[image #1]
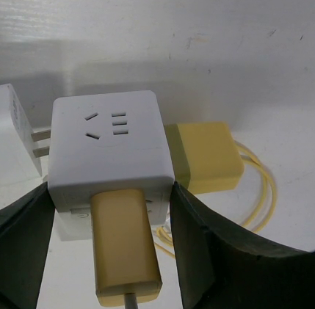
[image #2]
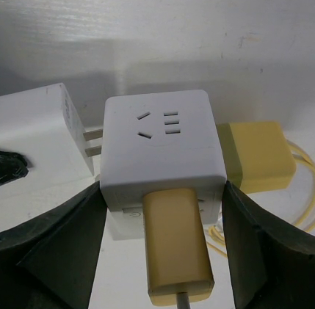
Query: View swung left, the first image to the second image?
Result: yes
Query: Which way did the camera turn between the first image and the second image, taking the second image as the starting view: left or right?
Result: right
